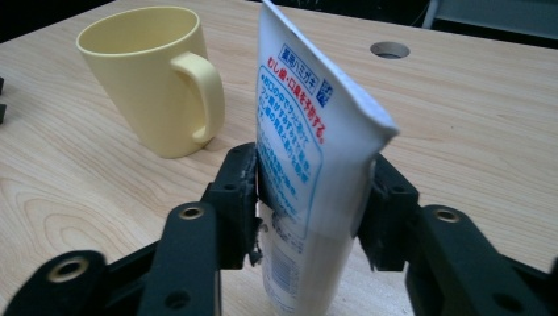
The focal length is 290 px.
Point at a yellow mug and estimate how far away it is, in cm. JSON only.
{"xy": [148, 55], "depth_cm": 17.6}
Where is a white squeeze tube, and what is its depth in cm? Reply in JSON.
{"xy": [327, 128], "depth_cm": 6.4}
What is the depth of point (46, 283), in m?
0.051
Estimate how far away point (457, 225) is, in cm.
6.5
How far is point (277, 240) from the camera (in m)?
0.088
